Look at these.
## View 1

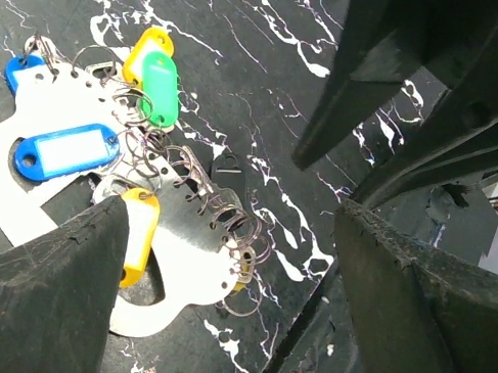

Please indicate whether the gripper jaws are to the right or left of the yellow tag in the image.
right
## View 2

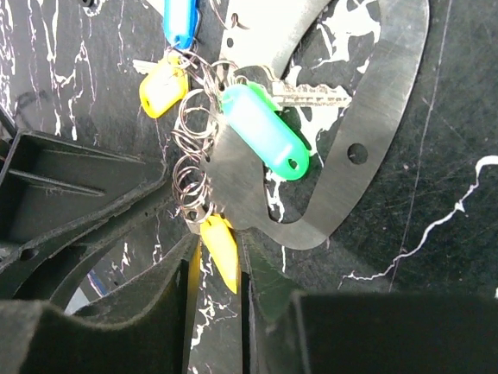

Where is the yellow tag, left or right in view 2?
left
